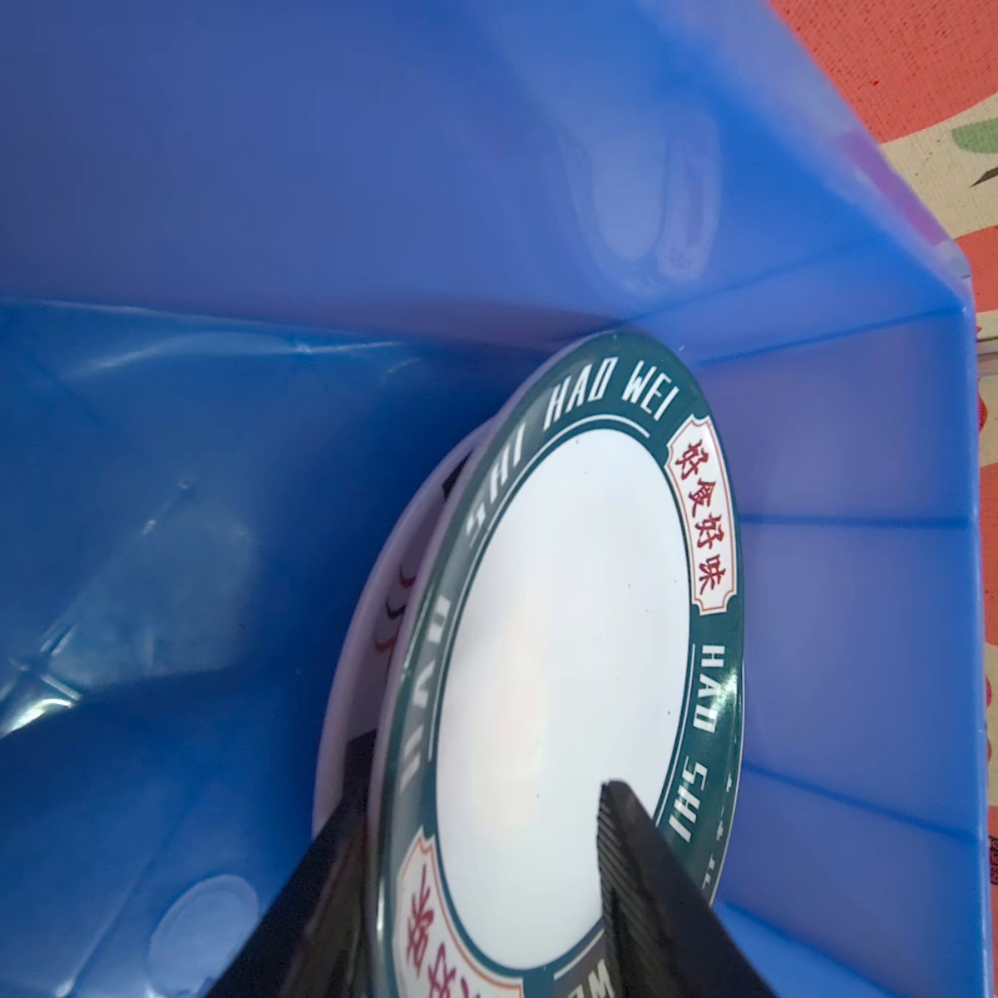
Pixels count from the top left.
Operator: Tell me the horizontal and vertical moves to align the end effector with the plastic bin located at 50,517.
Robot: Go 0.072 metres left and 0.042 metres up.
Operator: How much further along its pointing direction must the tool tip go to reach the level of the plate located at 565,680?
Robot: That'd be 0.055 metres.
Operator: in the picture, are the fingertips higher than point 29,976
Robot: Yes.
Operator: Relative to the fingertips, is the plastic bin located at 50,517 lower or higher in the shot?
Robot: The plastic bin located at 50,517 is higher in the shot.
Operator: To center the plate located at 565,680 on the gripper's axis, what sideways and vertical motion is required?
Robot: It's 0.022 metres right and 0.026 metres down in the gripper's frame.
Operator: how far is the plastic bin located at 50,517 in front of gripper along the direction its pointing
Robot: Estimated 0.020 metres.
